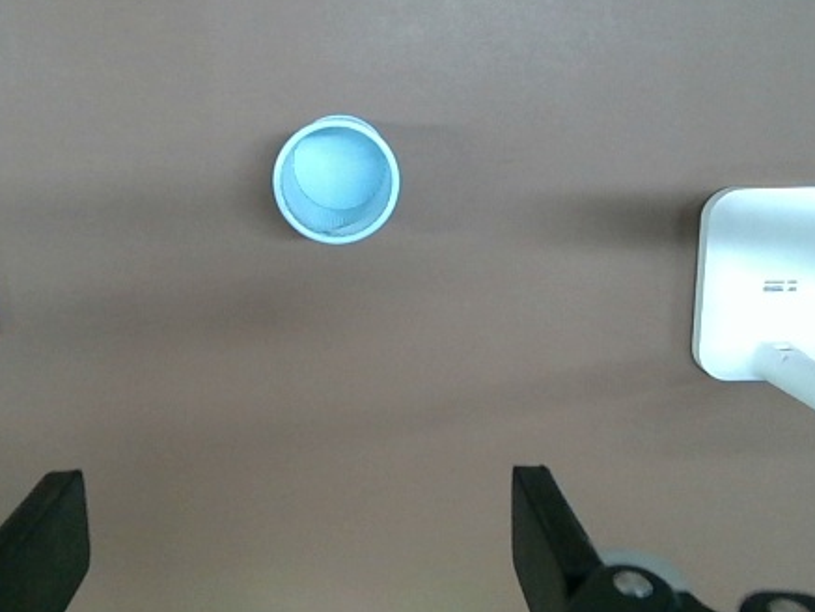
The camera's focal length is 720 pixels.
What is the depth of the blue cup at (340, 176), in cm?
59.7
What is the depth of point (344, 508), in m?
0.668
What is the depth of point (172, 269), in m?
0.628
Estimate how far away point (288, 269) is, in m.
0.626
